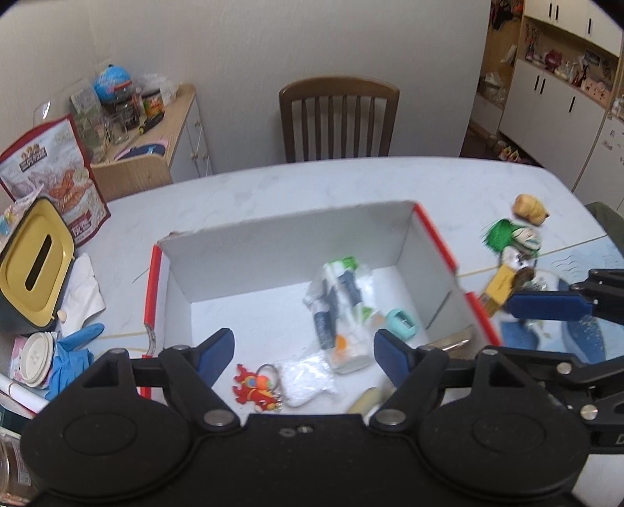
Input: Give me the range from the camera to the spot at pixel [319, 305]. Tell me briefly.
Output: About 29.0 cm from the camera.
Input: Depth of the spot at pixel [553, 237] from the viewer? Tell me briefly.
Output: Approximately 38.4 cm.
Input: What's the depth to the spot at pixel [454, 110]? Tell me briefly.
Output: Roughly 105.6 cm.
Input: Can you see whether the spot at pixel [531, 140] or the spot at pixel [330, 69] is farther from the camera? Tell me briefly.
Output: Probably the spot at pixel [531, 140].
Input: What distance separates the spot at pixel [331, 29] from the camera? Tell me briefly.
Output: It's 74.6 cm away.
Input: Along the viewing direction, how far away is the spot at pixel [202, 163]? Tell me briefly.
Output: 84.8 cm, roughly.
